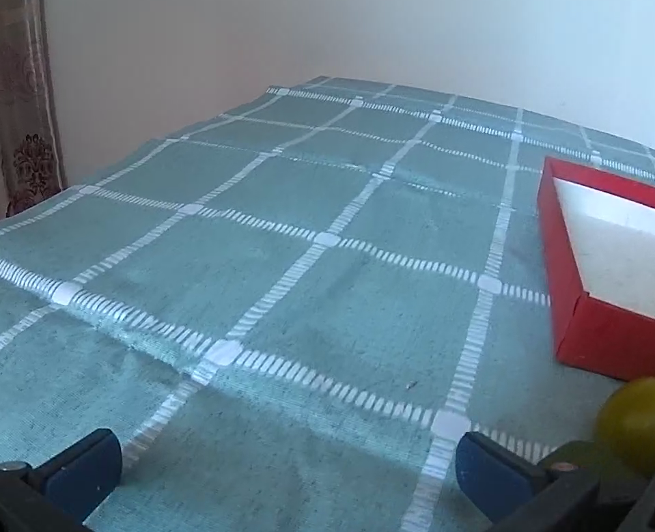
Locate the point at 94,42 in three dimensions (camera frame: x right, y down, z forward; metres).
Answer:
(-0.436, -0.442, 0.842)

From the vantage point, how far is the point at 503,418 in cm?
17.4

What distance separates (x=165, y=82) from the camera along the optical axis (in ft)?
2.89

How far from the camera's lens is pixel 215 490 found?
140 mm

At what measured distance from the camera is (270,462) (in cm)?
15.2

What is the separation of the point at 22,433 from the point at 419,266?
0.659 ft

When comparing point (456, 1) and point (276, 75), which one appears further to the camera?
point (276, 75)

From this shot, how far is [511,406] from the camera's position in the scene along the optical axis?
180 millimetres

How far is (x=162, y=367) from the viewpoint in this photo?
0.18 meters

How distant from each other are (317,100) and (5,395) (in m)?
0.48

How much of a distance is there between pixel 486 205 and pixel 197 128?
0.905ft

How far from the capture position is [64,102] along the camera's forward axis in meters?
0.90

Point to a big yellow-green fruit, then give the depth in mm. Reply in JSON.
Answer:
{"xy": [646, 431], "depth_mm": 138}

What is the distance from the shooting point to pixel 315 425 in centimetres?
16.7

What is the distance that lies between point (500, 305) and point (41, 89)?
96.7 cm

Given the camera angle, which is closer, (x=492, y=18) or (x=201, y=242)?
(x=201, y=242)

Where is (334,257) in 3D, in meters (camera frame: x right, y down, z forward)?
(0.004, -0.005, 0.265)
